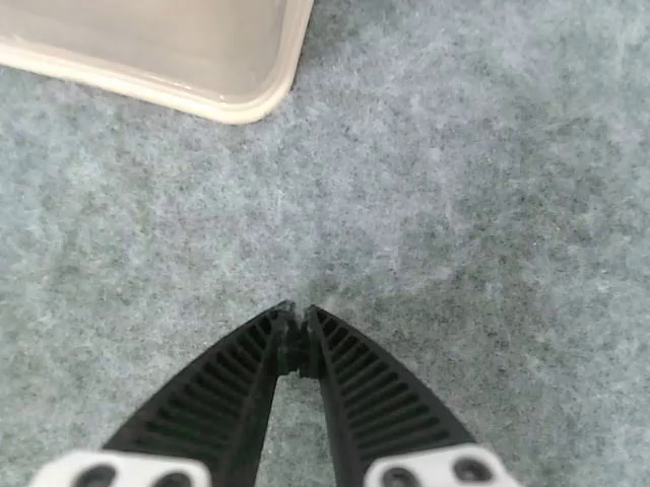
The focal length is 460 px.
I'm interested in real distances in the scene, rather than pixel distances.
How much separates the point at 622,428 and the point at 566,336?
0.109 ft

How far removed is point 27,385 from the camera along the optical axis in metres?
0.126

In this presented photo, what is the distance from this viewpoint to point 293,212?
0.447ft

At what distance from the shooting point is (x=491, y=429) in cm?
13.7

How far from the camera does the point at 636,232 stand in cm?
14.6

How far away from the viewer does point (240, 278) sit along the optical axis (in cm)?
13.3

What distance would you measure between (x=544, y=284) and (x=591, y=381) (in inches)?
1.29

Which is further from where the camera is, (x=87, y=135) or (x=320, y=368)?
(x=87, y=135)

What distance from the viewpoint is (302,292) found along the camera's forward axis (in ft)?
0.442

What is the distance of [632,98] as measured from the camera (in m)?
0.150

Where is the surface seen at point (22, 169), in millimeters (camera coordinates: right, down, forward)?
(-89, -21, 130)

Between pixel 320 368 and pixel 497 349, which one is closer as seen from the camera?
pixel 320 368

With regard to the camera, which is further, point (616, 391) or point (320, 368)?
point (616, 391)

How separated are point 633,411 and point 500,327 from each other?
5.0 centimetres

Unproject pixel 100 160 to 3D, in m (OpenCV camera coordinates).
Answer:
(-0.068, -0.024, 0.132)

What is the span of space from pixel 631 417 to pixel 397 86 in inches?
4.93

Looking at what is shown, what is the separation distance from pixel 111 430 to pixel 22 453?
2.4cm

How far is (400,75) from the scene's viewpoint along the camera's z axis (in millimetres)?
143

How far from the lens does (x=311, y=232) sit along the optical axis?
0.136 metres

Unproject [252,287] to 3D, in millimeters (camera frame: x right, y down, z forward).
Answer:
(-24, 13, 134)
